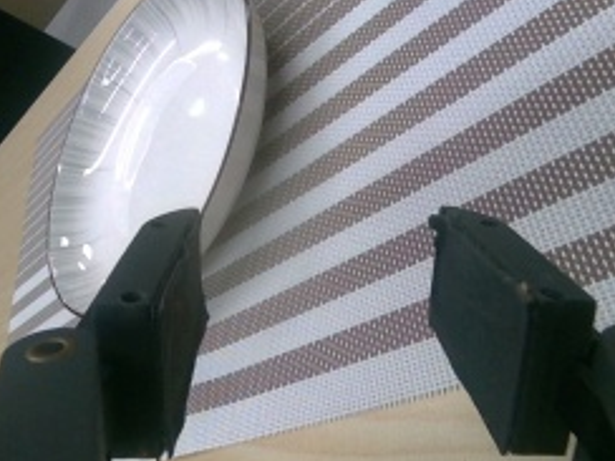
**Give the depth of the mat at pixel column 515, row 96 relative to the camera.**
16.6 centimetres.

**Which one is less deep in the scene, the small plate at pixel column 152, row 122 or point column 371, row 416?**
Looks like point column 371, row 416.

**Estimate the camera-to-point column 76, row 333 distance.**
I'd say 7.1 centimetres.

